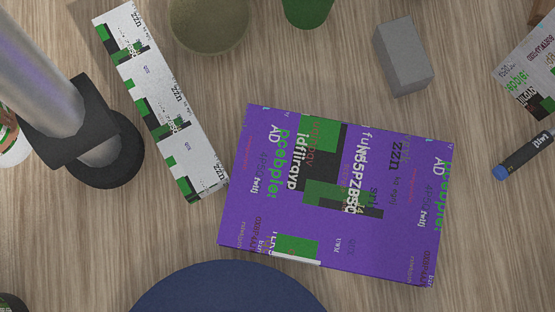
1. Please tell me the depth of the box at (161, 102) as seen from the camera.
Approximately 0.622 m
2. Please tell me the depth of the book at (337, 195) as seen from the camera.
Approximately 0.613 m
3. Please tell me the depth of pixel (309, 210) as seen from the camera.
Approximately 0.610 m
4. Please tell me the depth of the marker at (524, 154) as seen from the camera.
Approximately 0.633 m
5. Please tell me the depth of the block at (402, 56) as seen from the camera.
Approximately 0.624 m
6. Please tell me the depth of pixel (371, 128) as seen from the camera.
Approximately 0.626 m
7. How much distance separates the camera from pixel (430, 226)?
Approximately 0.607 m
